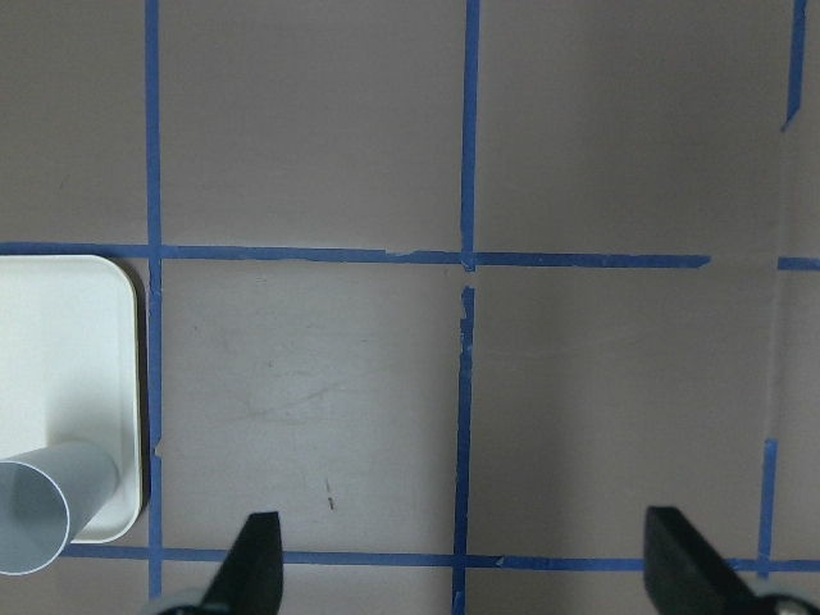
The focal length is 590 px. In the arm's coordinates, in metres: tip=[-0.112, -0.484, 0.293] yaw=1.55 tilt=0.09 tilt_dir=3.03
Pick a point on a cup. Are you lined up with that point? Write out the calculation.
Cup: at (64, 490)
Where the gripper would land: (430, 374)
Gap right in the image ≈ -0.243 m
Gap up in the image ≈ -0.060 m
Image right, in the arm's axes = (cos(yaw), sin(yaw)) = (cos(1.55), sin(1.55)) = (0.021, 1.000)
Image up, in the arm's axes = (-sin(yaw), cos(yaw)) = (-1.000, 0.021)
Move = gap right * image right + gap up * image up = -0.243 * (0.021, 1.000) + (-0.060) * (-1.000, 0.021) = (0.055, -0.244) m
Goal = tip + move = (-0.112, -0.484) + (0.055, -0.244) = (-0.057, -0.728) m
Length of the move = sqrt(0.055^2 + (-0.244)^2) = 0.250 m
Lined up (within 0.02 m)? 0.250 >= 0.02, so no
